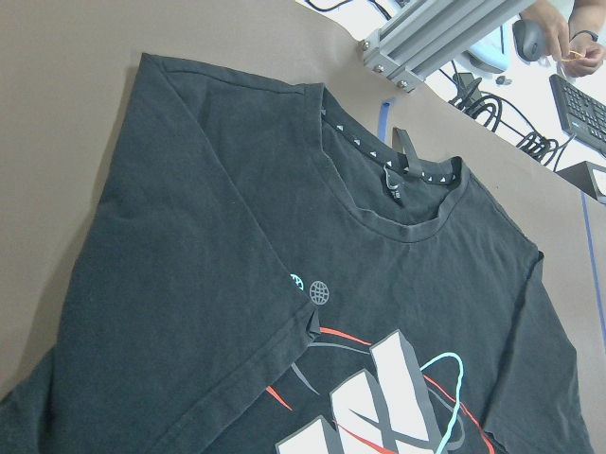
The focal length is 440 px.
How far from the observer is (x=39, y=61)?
0.856ft

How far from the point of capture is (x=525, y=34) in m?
0.912

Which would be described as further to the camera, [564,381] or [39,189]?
[564,381]

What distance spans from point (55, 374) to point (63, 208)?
0.294 ft

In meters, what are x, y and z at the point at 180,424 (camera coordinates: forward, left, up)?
(0.247, 0.069, -0.110)

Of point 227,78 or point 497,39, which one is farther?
point 497,39

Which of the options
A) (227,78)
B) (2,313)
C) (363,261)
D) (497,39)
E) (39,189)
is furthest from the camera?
(497,39)

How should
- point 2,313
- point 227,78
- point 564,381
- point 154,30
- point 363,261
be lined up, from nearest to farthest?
point 2,313, point 154,30, point 227,78, point 363,261, point 564,381

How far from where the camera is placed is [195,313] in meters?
0.270

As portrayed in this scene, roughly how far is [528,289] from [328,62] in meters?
0.317

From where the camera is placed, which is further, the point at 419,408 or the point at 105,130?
the point at 419,408

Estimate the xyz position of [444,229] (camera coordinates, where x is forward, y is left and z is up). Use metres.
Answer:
(0.429, -0.137, 0.000)

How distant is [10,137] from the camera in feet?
0.790

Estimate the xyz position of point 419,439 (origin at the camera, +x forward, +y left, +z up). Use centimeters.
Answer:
(34.1, -9.0, -16.3)

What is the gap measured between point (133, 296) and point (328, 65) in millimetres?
271

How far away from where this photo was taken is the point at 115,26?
0.296 m

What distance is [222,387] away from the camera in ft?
0.877

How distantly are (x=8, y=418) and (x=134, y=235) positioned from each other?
109mm

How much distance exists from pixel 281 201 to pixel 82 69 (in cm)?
15.6

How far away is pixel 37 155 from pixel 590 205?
0.699m

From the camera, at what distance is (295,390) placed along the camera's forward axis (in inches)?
11.65

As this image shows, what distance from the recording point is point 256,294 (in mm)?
297

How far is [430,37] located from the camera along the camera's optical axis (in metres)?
0.390
